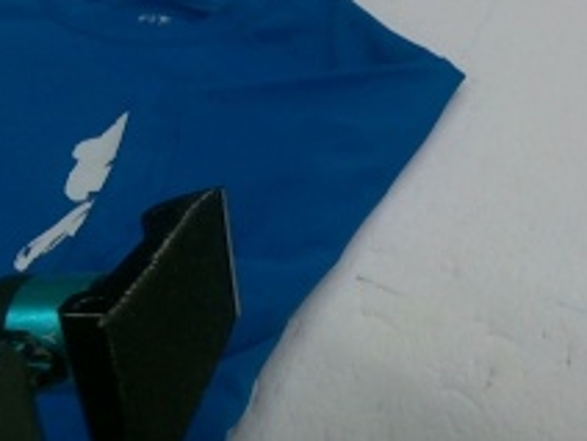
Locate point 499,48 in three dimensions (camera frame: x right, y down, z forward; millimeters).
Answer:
(83, -69, 232)

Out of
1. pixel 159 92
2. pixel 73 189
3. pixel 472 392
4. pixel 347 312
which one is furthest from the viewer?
pixel 159 92

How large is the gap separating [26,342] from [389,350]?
0.093 metres

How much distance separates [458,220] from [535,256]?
0.025m

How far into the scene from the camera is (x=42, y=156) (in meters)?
0.222

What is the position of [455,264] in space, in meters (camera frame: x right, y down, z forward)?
(0.046, 0.013, 0.166)

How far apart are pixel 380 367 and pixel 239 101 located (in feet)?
0.383

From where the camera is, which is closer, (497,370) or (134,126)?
(497,370)

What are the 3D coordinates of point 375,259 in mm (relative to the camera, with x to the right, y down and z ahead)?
(24, 11, 172)

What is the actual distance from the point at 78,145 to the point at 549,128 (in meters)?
0.163

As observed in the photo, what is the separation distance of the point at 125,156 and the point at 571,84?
16.1 cm

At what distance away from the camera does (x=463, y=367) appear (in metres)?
0.145

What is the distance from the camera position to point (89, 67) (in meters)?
0.255

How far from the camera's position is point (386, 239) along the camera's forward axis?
0.576 ft

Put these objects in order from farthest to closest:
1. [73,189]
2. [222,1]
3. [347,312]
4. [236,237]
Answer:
[222,1]
[73,189]
[236,237]
[347,312]

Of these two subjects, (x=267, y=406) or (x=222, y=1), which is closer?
(x=267, y=406)

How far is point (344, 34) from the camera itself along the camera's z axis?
0.233 m

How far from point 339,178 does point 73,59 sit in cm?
13.5

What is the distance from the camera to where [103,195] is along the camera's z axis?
0.666ft

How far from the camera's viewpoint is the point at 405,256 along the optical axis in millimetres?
170

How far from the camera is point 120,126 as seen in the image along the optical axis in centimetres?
22.7

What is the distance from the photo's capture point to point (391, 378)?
14.6 cm

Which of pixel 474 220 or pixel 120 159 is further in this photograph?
pixel 120 159
